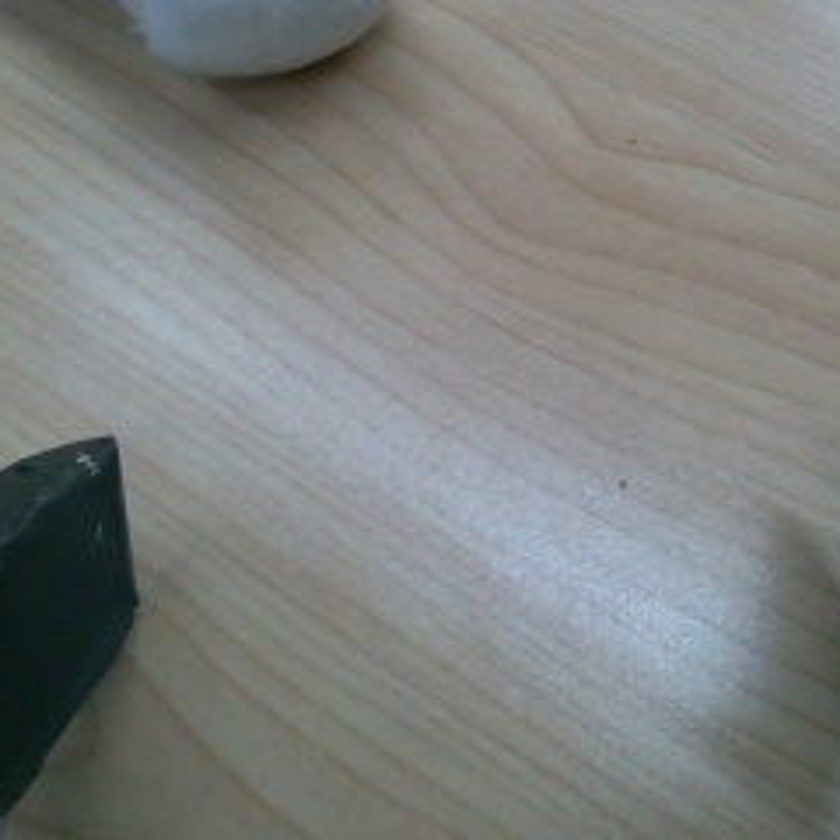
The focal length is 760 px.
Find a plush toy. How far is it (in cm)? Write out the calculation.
Position in the image: (218, 36)
Endpoints: (145, 38), (358, 38)
Apparent size = 358 - 145 = 213 px
True size ≈ 3.5 cm
Distance = focal length * true size / apparent size = 760 * 3.5 / 213 = 12.5 cm
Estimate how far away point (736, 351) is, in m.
0.12
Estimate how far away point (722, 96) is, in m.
0.14
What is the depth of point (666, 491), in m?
0.11
